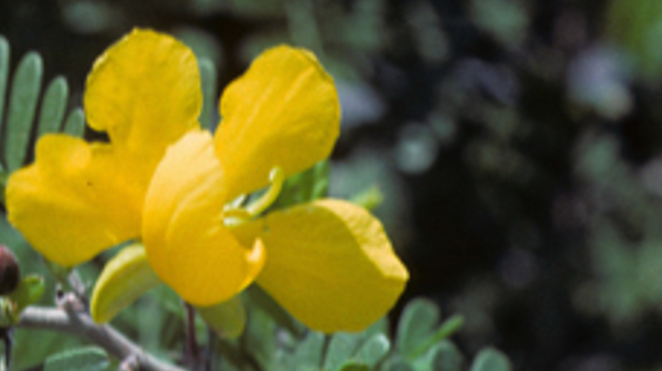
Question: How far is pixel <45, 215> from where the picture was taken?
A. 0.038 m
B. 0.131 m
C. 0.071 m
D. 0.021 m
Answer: B.

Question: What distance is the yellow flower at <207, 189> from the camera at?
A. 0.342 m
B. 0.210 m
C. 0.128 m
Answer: C.

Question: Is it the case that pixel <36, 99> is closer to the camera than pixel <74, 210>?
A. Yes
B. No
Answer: B.

